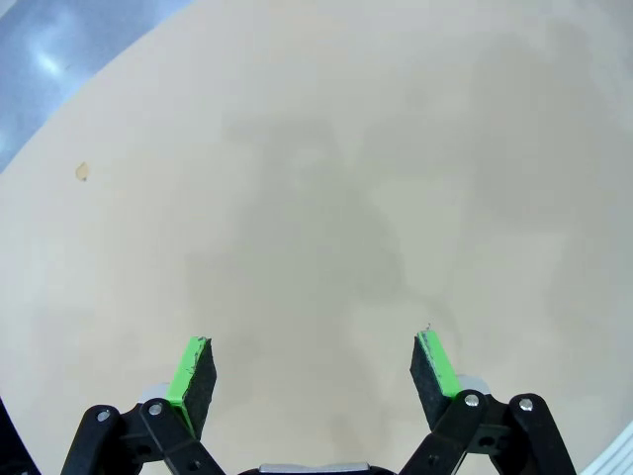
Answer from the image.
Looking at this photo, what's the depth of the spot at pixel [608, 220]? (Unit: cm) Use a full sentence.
The distance between the lens and the spot at pixel [608, 220] is 24.0 centimetres.
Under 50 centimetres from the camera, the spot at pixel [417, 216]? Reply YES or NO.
YES
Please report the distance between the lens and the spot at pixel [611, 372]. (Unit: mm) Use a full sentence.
The spot at pixel [611, 372] appears at a camera distance of 223 millimetres.
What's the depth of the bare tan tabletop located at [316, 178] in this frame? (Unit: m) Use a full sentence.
From where the picture was taken, the bare tan tabletop located at [316, 178] is about 0.266 metres away.
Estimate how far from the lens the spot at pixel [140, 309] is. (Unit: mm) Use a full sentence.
Relative to the camera, the spot at pixel [140, 309] sits at a depth of 267 millimetres.
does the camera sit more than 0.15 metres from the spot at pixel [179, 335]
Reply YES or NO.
YES
